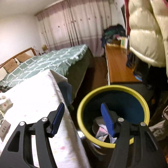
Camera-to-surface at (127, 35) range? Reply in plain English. Somewhere near 40.1 centimeters.
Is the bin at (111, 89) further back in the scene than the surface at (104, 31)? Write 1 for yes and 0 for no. 0
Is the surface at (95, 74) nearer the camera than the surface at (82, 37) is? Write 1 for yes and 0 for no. 1
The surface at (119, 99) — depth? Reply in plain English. Around 31.0 centimeters.
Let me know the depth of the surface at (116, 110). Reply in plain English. It's about 34.3 centimeters away.
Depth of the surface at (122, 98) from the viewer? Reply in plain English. I'd say 30.0 centimeters.
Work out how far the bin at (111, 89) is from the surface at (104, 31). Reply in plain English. The distance is about 233.3 centimeters.
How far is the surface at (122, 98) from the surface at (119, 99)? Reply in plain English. I'd say 1.5 centimeters.
